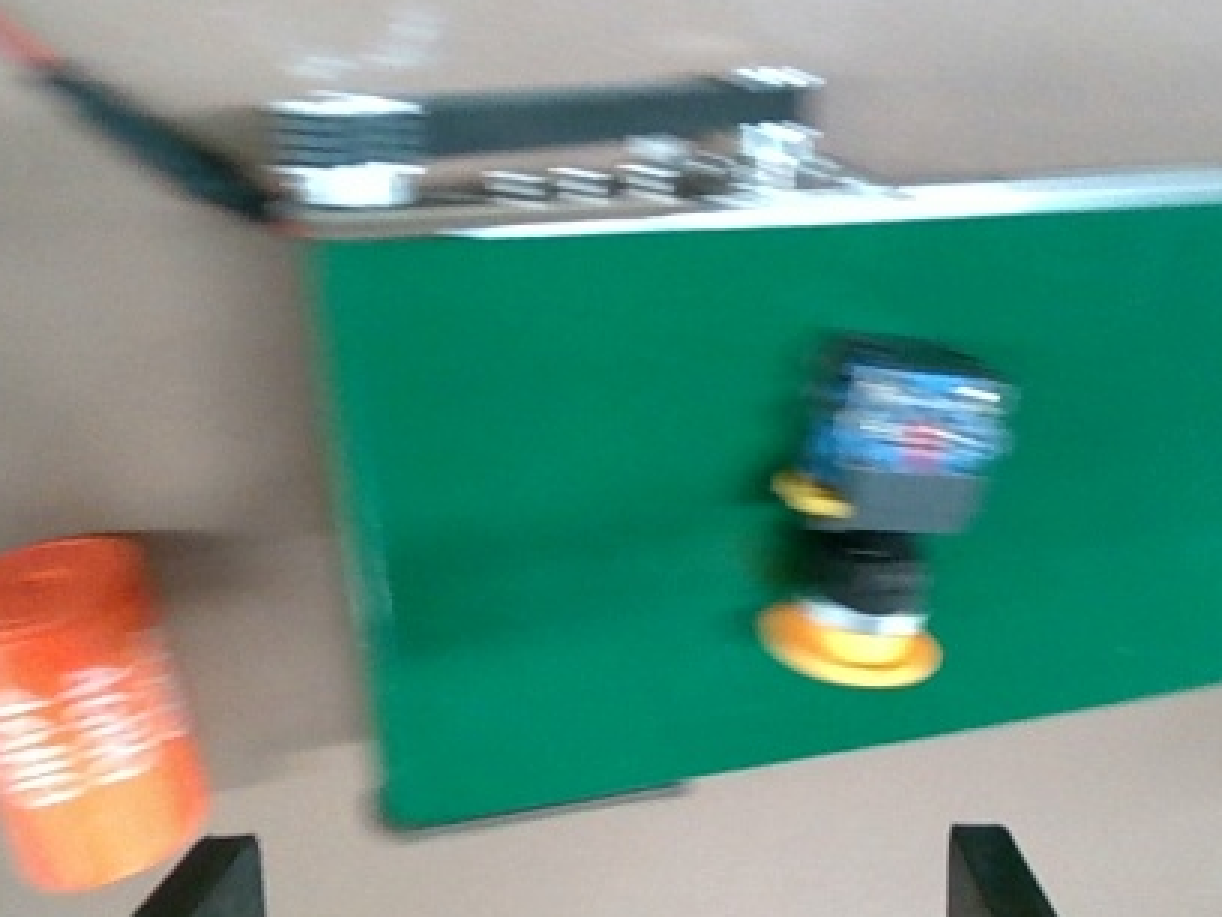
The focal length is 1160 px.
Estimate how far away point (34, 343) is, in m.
0.289
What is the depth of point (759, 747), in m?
0.305
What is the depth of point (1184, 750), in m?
0.459
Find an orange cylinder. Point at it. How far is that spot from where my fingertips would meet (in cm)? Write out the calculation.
Where the fingertips would meet: at (613, 856), depth ≈ 16.4 cm
Orange cylinder: at (40, 636), depth ≈ 27.5 cm
Ahead = object depth − fingertip depth = 27.5 − 16.4 = 11.1 cm
Right of the fingertips ≈ -14.4 cm
Down from the fingertips ≈ -1.0 cm
Distance = √(ahead² + right² + down²) = √(11.1² + (-14.4)² + (-1.0)²) = 18.2 cm
